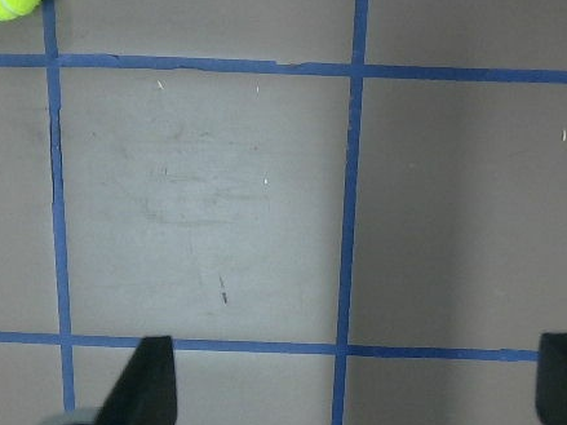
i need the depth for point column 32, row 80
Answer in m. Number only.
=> 0.484
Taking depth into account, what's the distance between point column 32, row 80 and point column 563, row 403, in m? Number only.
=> 0.463
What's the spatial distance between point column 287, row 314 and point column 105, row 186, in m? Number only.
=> 0.186
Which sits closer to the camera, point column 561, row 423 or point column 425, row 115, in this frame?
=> point column 561, row 423
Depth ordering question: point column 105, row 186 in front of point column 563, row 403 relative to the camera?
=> No
